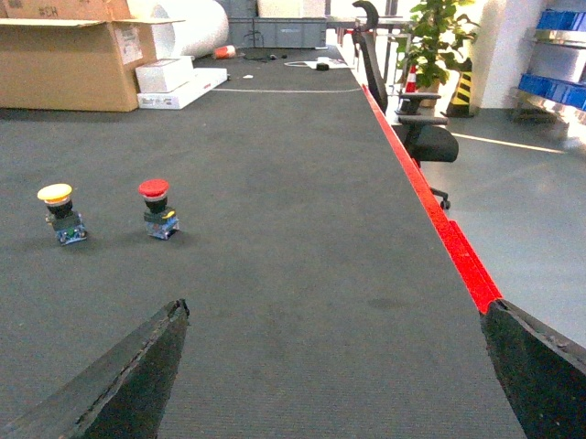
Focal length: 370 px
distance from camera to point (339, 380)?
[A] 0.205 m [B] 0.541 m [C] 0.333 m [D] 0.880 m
C
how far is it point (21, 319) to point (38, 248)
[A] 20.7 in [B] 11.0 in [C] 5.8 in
C
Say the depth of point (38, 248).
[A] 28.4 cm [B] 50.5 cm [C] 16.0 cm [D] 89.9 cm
B
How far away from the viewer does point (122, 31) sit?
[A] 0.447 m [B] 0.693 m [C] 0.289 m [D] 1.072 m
D
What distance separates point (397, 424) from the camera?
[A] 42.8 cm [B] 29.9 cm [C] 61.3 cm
B
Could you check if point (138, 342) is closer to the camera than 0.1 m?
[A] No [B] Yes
B
